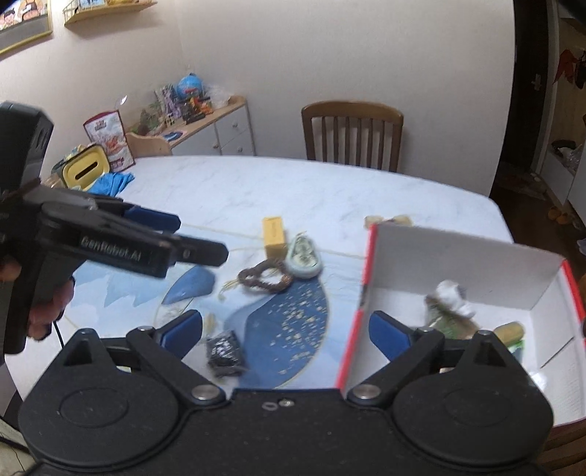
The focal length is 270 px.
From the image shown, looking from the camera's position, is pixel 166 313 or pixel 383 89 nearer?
pixel 166 313

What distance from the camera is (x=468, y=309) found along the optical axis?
0.25m

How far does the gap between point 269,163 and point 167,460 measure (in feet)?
2.31

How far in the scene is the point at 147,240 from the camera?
0.466ft

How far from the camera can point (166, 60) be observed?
3.439 feet

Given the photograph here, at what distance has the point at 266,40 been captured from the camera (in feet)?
3.29

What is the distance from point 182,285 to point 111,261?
28.9 centimetres

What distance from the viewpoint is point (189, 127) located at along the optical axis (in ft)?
3.34

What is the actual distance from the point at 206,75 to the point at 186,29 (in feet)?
1.04

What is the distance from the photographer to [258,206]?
545 millimetres

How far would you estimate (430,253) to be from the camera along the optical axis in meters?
0.30

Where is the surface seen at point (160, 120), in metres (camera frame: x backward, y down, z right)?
(-1.041, -0.586, -0.574)

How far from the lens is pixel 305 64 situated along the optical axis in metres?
1.04

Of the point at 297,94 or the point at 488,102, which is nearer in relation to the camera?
the point at 488,102

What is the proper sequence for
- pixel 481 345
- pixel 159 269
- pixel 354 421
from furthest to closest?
1. pixel 159 269
2. pixel 481 345
3. pixel 354 421

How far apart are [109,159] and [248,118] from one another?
0.78 m

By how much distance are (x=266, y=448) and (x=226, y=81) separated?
1.52 meters

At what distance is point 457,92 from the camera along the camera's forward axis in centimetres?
86.8

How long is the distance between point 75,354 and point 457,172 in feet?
4.76

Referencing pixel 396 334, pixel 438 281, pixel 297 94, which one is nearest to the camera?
pixel 396 334

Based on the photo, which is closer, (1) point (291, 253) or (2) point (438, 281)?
(2) point (438, 281)

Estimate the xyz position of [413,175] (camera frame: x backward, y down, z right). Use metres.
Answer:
(-1.230, -0.373, 0.631)

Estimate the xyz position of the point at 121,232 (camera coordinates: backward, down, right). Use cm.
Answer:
(-13.2, -1.0, -9.2)
